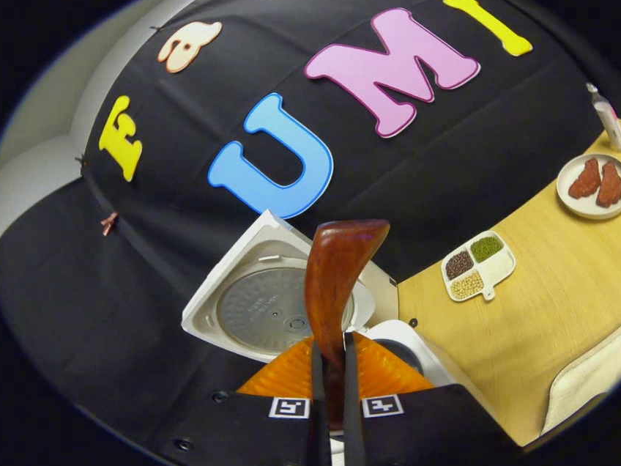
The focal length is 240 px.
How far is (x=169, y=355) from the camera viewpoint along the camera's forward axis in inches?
28.68

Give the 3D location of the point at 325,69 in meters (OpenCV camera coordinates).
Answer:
(0.023, -0.431, 0.414)

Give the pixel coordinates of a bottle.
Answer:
[607,118]

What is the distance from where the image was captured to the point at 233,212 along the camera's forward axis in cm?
66.2

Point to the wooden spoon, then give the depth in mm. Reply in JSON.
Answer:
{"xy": [334, 283], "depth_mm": 96}

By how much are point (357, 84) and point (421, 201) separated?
367mm

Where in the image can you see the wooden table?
[557,312]

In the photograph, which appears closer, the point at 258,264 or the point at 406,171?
the point at 258,264

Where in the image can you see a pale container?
[600, 390]

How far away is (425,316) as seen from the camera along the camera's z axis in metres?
0.435

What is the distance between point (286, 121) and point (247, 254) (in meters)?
0.425

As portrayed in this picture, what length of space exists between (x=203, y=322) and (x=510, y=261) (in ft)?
1.729

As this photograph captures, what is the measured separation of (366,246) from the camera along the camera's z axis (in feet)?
0.302

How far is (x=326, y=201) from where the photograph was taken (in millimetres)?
599

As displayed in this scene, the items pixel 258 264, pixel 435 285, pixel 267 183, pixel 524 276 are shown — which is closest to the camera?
pixel 258 264

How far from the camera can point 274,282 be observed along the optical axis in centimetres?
26.1

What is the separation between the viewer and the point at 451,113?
0.399 m

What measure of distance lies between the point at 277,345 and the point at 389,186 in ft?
1.532

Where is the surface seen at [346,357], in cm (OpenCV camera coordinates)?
(1.7, 7.1, 10.1)

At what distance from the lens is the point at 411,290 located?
541 mm

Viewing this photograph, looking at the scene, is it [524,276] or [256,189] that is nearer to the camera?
[524,276]
